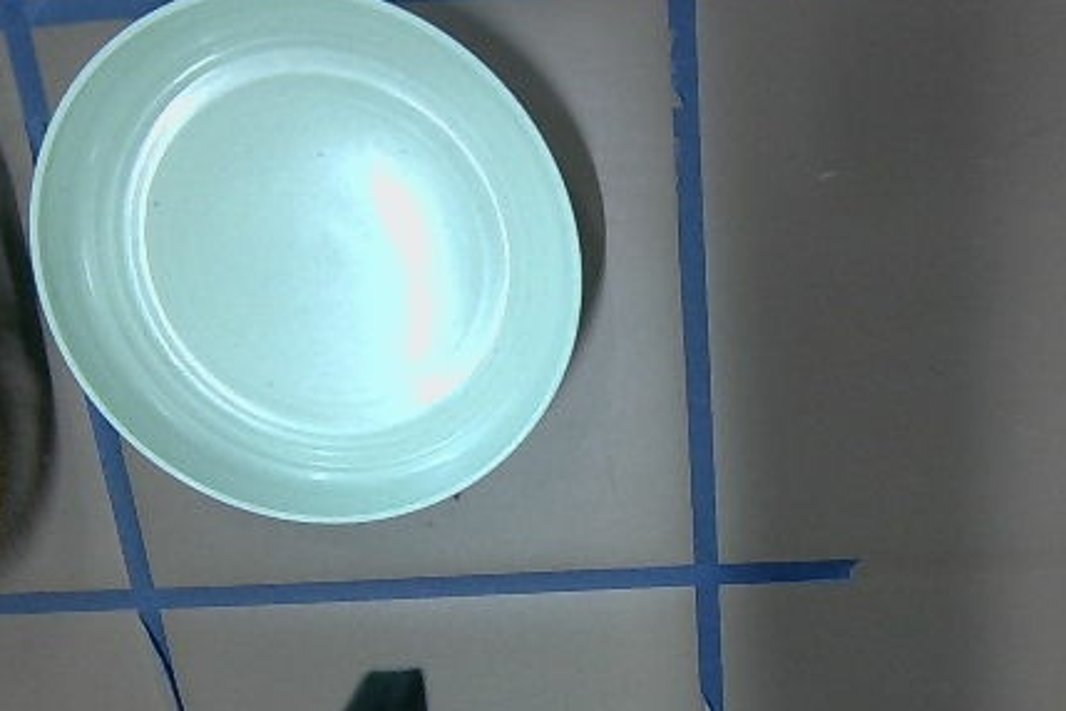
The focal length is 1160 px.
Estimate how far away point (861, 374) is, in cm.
45.3
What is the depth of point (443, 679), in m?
0.503
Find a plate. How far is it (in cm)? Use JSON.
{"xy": [304, 227], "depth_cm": 42.8}
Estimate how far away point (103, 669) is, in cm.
50.4
